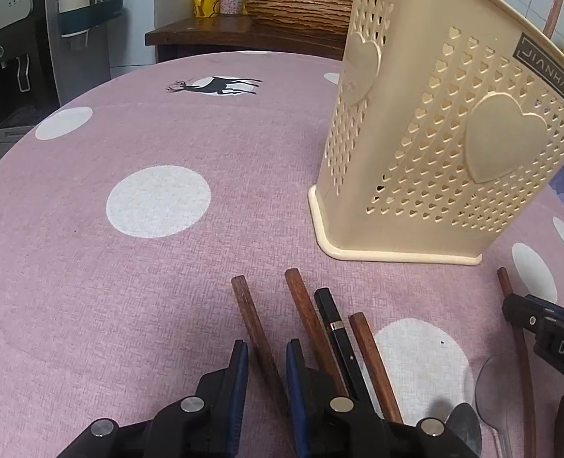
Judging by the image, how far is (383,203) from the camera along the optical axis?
0.454ft

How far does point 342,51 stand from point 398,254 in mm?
605

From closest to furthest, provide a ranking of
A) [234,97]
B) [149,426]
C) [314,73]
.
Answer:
1. [149,426]
2. [234,97]
3. [314,73]

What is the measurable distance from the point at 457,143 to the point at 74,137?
29.6 centimetres

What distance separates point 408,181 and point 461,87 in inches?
2.05

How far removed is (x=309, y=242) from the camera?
0.17 meters

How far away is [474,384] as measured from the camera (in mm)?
124

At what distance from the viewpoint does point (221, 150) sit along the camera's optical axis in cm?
22.3

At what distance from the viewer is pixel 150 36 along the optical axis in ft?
1.93

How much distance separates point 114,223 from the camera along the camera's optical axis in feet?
0.53

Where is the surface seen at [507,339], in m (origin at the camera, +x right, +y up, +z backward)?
(0.154, -0.066, -0.147)

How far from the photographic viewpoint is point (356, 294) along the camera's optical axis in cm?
15.3

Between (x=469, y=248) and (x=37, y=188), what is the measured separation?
32.1 cm

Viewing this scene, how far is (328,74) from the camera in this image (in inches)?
15.86

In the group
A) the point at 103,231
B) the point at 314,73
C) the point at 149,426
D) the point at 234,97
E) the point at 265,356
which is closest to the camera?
the point at 149,426

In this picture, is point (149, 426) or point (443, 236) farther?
point (443, 236)

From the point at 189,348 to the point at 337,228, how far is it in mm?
96

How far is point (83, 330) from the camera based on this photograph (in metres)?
0.11

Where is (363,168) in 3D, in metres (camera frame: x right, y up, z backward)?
(0.035, 0.027, -0.125)

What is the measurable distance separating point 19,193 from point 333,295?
248 millimetres

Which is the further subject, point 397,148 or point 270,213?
point 270,213

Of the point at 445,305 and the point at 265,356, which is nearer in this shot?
the point at 265,356

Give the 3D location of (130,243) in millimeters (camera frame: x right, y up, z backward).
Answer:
(-86, -6, -153)
